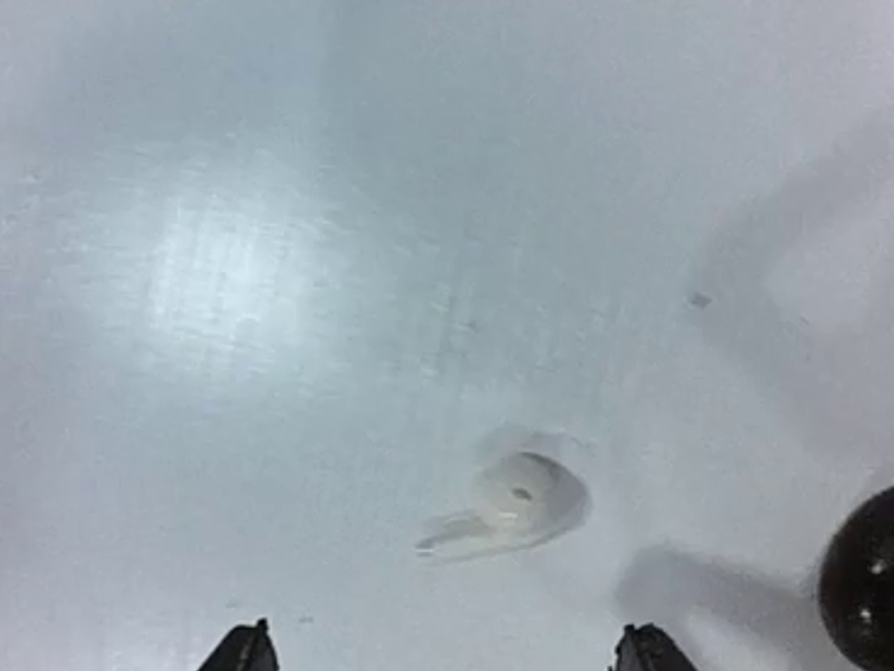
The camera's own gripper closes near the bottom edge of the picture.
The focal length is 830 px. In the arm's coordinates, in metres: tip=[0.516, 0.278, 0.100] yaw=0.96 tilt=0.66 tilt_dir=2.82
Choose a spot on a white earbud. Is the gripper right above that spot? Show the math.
White earbud: at (530, 499)
Spot straight below the gripper: (528, 555)
Gap right in the image ~ 0.000 m
Gap up in the image ~ 0.012 m
Image right, in the arm's axes = (cos(yaw), sin(yaw)) = (cos(0.96), sin(0.96)) = (0.574, 0.819)
Image up, in the arm's axes = (-sin(yaw), cos(yaw)) = (-0.819, 0.574)
Move = gap right * image right + gap up * image up = 0.000 * (0.574, 0.819) + 0.012 * (-0.819, 0.574) = (-0.010, 0.007) m
Target = tip + move = (0.516, 0.278) + (-0.010, 0.007) = (0.506, 0.285) m
Length of the move = sqrt((-0.010)**2 + 0.007**2) = 0.012 m
Lined up (within 0.02 m)? 0.012 < 0.02, so yes
